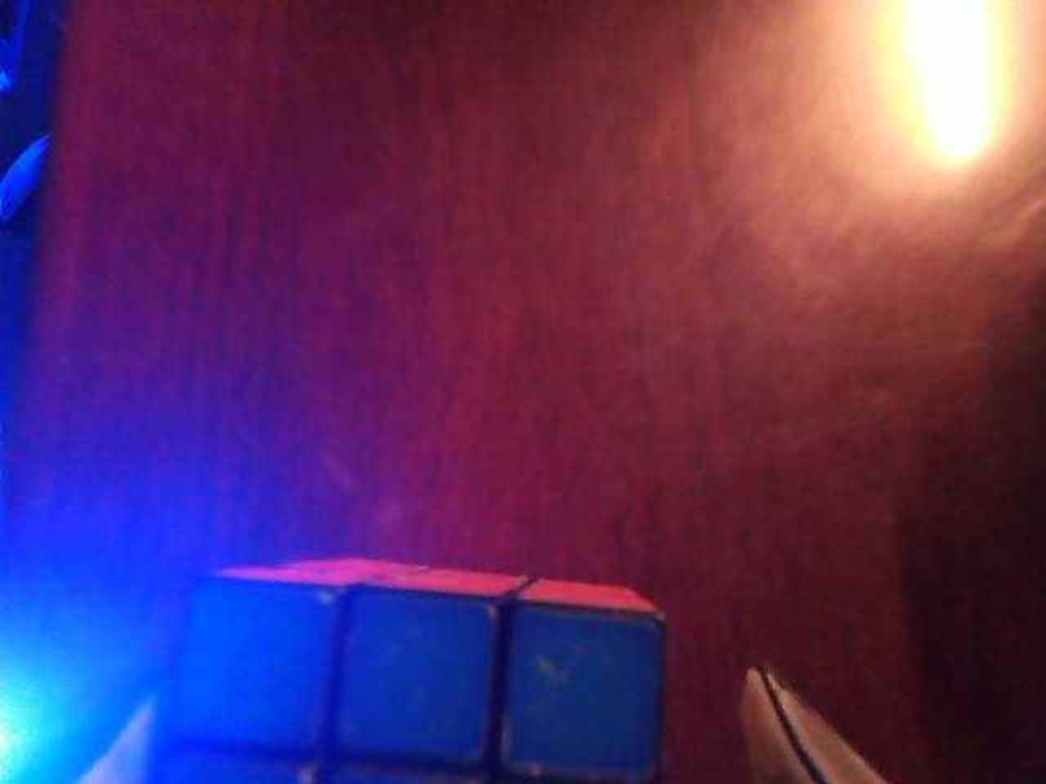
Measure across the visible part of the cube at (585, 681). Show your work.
True size: about 1.7 cm
Edge pixels: (506, 676), (661, 686)
Apparent size = sqrt((661 - 506)^2 + (686 - 676)^2) = 155 px
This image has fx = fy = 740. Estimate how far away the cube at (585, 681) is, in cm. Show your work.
Depth = focal length * true size / apparent size = 740 * 1.7 / 155 = 8.1 cm
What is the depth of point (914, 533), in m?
0.143
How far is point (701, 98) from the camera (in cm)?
16.5
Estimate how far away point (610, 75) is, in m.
0.167
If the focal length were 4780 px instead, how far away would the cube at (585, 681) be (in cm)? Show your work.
Depth = focal length * true size / apparent size = 4780 * 1.7 / 155 = 52.4 cm
